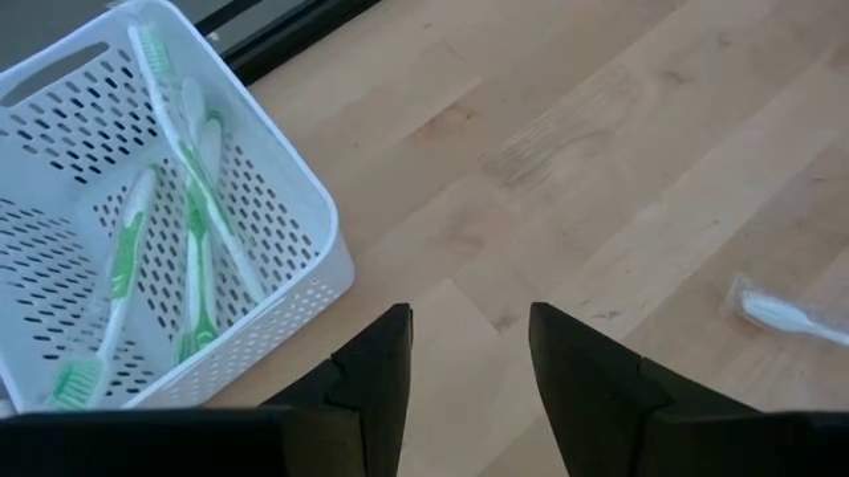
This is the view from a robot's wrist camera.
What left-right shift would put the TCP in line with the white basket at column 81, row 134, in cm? Left by 22.4cm.
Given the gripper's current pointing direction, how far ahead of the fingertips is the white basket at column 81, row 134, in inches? 6.7in.
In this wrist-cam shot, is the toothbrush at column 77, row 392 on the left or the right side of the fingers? Left.
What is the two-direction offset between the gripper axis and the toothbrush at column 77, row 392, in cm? Left by 15.0cm and down by 5.9cm.
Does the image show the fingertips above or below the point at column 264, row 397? Above.
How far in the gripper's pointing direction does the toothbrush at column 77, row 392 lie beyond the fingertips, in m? 0.042m.
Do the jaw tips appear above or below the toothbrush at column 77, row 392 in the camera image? Above.
